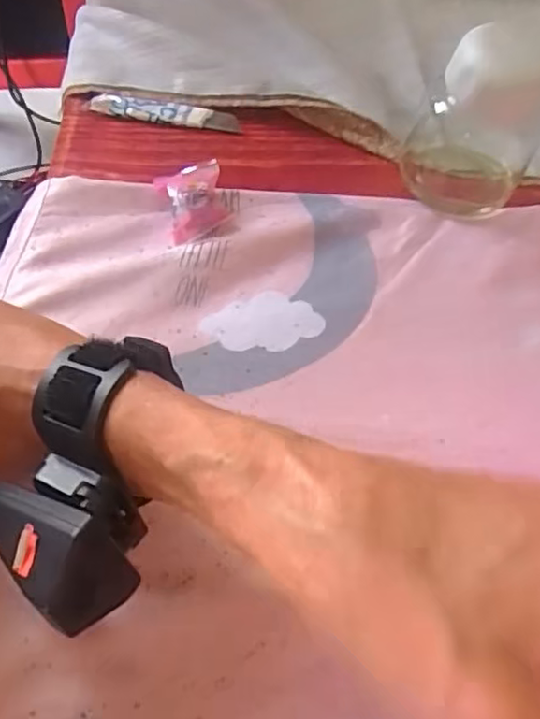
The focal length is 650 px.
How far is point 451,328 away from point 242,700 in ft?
0.73

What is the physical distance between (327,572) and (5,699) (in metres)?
0.17

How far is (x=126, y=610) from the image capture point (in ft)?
0.93

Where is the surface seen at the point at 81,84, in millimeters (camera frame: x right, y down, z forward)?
(-147, -217, 471)

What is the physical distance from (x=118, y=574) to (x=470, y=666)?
11.5 centimetres

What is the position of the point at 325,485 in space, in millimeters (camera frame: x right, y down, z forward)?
(13, 31, 174)

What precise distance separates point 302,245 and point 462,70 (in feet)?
0.45

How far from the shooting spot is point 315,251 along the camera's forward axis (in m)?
0.41

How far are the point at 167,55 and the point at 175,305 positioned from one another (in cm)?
23.3

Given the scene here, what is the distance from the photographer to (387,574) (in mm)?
160

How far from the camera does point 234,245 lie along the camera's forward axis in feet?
1.30

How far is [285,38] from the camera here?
1.641ft

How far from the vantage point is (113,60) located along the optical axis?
1.609 ft

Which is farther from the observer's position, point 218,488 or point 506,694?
point 218,488

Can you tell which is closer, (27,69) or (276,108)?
(276,108)

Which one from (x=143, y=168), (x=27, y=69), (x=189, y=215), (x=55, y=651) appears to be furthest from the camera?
(x=27, y=69)

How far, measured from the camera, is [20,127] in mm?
1122

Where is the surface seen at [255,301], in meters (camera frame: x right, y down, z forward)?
(-0.009, -0.035, 0.380)

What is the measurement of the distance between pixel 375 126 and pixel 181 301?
0.21 metres

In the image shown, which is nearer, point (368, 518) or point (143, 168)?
point (368, 518)

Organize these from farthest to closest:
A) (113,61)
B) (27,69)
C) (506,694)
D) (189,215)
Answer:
(27,69)
(113,61)
(189,215)
(506,694)

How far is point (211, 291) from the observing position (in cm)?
37.8

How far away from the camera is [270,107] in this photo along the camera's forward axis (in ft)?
1.52
